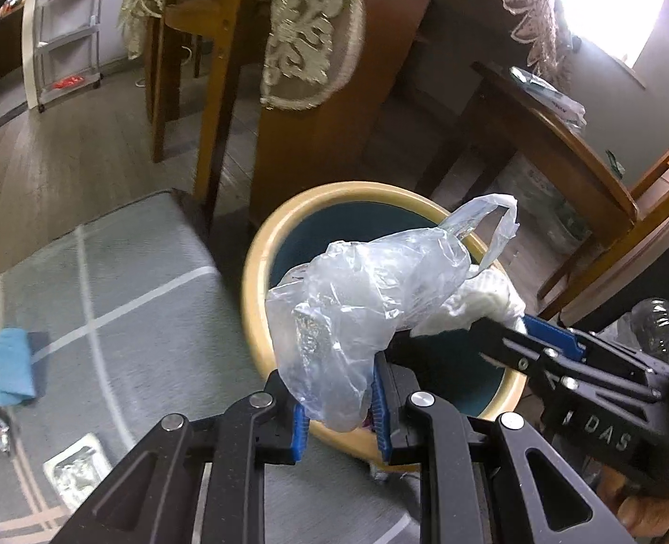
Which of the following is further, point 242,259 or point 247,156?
point 247,156

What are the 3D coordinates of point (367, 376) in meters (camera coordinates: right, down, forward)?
(0.010, 0.033, 0.088)

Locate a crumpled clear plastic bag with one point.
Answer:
(371, 307)

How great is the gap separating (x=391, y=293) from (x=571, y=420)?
0.264 ft

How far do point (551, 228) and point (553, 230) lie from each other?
1.2cm

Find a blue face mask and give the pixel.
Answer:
[9, 368]

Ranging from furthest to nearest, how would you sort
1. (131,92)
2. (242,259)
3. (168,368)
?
1. (131,92)
2. (242,259)
3. (168,368)

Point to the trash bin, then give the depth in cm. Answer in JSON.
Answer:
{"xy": [272, 255], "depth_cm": 21.2}

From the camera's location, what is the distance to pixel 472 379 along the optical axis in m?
0.252

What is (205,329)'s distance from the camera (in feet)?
0.636

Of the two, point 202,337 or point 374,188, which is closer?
point 202,337

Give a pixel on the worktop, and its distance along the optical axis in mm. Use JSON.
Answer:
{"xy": [125, 326], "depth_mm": 175}

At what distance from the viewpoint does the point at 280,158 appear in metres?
0.315

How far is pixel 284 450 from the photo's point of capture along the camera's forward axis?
6.3cm

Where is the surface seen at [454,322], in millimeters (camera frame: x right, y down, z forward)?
(62, 26, 140)

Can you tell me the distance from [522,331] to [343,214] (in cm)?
20.6

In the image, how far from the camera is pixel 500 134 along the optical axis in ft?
1.294

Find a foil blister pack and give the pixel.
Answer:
[75,470]

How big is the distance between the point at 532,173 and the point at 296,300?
3.973 feet

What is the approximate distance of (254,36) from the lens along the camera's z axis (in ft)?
0.837

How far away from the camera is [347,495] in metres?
0.152

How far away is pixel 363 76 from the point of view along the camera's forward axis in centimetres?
22.3
